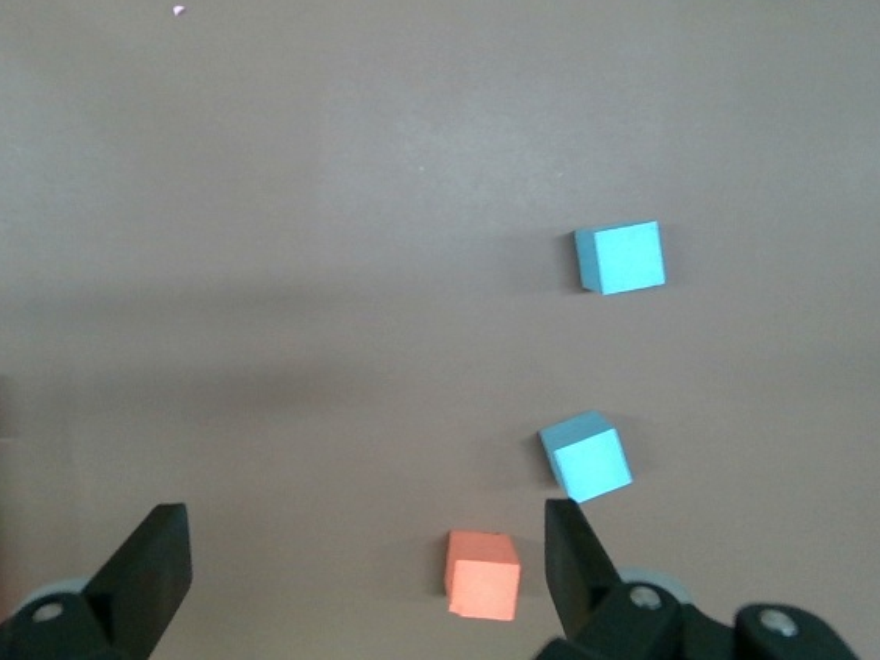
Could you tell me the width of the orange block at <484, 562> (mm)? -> 69
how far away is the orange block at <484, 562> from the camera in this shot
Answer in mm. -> 578
